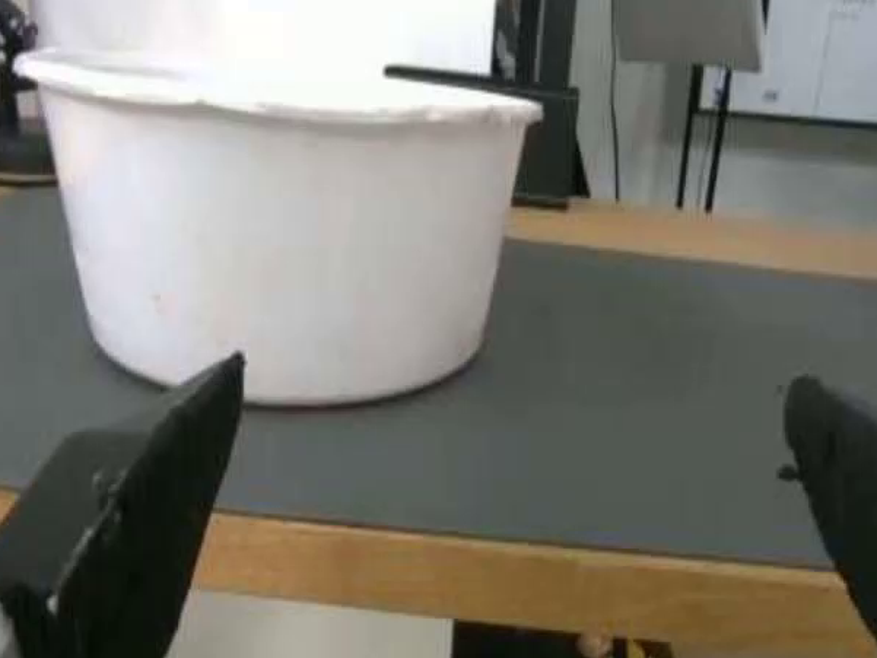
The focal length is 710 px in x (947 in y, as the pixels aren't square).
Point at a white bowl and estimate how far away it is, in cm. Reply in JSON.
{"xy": [310, 223], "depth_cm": 26.5}
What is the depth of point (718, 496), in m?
0.28
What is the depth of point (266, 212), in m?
0.26
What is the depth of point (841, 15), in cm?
257.4
